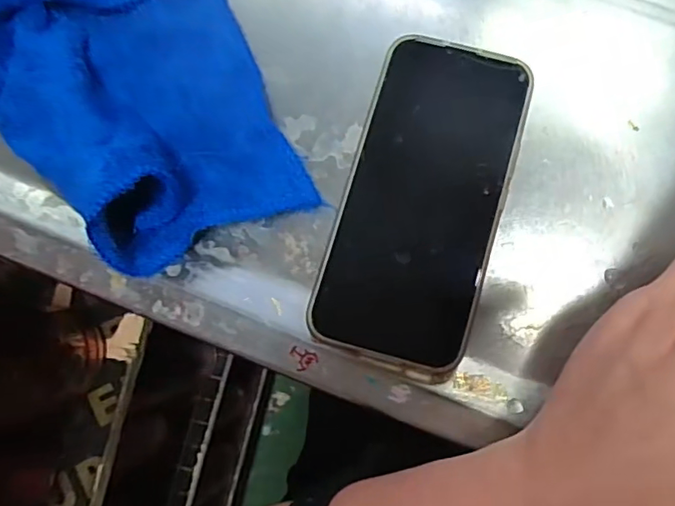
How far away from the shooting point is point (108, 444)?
47.1cm

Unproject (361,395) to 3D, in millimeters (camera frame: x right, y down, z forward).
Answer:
(13, 65, 257)

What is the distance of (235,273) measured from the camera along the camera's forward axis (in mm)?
286

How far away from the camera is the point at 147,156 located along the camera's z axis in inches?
10.44

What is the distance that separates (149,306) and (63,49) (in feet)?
0.462

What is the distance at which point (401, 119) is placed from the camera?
0.870ft

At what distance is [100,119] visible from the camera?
29.1 cm

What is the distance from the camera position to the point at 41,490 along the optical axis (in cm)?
49.2

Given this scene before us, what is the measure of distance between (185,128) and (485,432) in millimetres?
211

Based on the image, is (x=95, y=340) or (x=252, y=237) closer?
(x=252, y=237)

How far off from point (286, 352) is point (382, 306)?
1.99 inches

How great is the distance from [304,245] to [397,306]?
57 mm

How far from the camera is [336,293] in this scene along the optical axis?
0.263 meters

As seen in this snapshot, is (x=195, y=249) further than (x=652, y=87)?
No

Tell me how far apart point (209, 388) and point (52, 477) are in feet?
0.692

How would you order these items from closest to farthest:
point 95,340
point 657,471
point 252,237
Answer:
1. point 657,471
2. point 252,237
3. point 95,340

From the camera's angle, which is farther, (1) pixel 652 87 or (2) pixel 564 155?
(1) pixel 652 87

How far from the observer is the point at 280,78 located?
0.295 meters

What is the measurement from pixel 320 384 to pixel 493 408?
0.268ft

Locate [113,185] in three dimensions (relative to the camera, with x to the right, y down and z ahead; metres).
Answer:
(-0.092, -0.029, 0.253)

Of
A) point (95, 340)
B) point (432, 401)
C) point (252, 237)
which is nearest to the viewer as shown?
point (432, 401)

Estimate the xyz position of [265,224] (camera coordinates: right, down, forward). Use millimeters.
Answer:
(-34, -15, 288)

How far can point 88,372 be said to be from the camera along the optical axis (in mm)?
457
